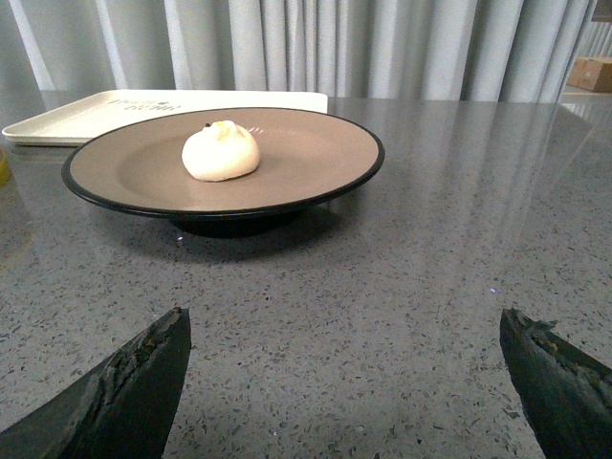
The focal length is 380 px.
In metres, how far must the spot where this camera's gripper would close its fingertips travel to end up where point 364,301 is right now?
0.107

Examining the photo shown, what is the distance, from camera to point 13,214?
0.961ft

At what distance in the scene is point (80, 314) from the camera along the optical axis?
0.640ft

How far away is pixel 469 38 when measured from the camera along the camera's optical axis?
630mm

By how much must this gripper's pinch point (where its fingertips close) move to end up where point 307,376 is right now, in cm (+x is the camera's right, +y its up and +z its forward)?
(-0.7, -3.8, 6.1)

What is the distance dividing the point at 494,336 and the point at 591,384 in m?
0.119

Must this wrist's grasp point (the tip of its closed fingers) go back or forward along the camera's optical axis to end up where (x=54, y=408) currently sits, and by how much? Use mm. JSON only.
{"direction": "back", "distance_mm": 36}

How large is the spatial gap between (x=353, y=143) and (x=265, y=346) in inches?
7.60

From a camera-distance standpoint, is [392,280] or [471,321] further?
[392,280]

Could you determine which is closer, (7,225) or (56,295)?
(56,295)

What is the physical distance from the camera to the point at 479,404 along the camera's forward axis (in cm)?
15.0

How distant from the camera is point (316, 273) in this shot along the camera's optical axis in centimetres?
22.5

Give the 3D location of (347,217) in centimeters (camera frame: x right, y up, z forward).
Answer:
(3.1, 1.2, 28.7)

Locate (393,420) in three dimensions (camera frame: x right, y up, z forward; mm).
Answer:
(33, -71, 145)

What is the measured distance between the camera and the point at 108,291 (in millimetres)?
211

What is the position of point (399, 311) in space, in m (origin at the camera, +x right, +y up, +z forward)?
(0.048, -0.040, 0.197)

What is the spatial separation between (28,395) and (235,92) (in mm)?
590

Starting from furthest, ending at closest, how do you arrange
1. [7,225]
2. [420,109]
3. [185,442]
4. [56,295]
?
[420,109], [7,225], [56,295], [185,442]

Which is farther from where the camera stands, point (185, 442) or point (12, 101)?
point (12, 101)

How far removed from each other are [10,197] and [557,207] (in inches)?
17.90

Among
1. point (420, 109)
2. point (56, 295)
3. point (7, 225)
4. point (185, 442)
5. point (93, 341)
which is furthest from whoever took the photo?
point (420, 109)

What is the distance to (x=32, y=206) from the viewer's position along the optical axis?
30.6 cm

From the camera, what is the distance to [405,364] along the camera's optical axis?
0.548ft

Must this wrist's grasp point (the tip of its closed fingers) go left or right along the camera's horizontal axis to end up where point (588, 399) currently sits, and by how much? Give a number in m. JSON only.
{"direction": "right", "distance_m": 0.046}

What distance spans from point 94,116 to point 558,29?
73.5 centimetres

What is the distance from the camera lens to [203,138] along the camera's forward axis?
10.86 inches

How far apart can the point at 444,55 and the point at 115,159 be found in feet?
1.908
